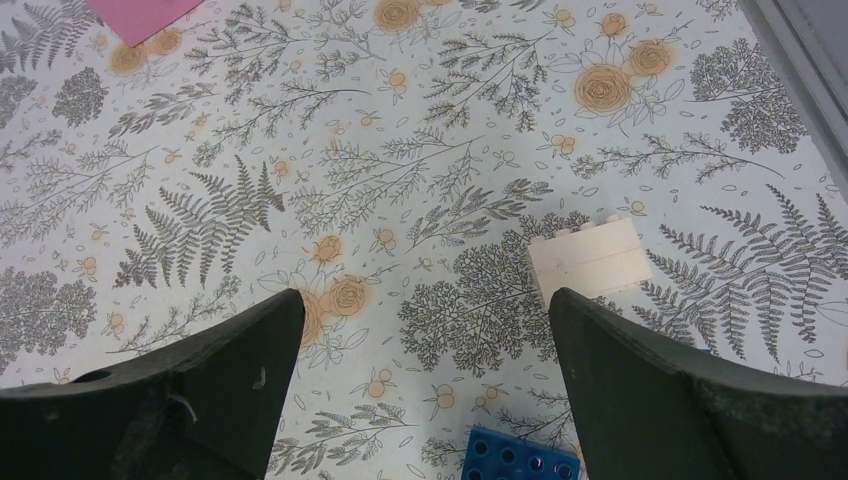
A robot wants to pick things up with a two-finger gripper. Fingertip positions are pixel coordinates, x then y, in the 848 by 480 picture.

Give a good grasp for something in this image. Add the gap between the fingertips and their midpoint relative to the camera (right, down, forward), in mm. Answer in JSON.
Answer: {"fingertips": [[566, 219], [597, 317]], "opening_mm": 66, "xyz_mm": [99, 14, 279]}

